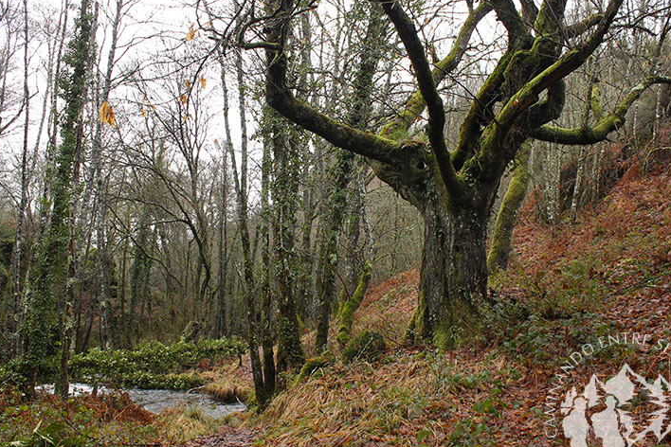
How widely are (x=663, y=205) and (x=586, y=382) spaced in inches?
306

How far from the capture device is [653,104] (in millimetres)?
12278

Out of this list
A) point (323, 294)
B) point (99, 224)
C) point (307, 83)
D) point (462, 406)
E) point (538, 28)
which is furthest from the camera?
point (99, 224)

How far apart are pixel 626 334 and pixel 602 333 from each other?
0.24 m

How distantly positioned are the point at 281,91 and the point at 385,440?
4387 millimetres

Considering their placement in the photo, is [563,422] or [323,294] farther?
[323,294]

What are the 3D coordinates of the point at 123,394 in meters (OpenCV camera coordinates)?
(-3.46, 2.81, 6.90)

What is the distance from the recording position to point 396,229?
14.0 metres

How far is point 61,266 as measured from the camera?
8.42m

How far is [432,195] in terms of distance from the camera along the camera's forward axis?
21.0 ft

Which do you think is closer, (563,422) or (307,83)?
(563,422)

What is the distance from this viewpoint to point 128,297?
980 inches

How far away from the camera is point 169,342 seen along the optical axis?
17982 millimetres

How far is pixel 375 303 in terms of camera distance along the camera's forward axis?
14.7 metres

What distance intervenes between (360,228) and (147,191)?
34.4 ft

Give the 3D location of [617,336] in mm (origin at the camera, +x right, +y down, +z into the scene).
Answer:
(2953, 1187, 4342)

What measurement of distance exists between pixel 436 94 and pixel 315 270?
982 centimetres

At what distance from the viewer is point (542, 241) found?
12370mm

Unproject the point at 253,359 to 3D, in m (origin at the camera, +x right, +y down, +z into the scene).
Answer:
(-1.43, 2.39, 7.36)

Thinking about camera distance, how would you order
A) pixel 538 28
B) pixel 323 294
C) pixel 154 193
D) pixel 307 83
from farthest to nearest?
pixel 154 193, pixel 323 294, pixel 307 83, pixel 538 28

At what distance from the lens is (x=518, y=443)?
3135mm

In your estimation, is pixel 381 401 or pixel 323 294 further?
pixel 323 294

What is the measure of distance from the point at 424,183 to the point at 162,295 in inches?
937
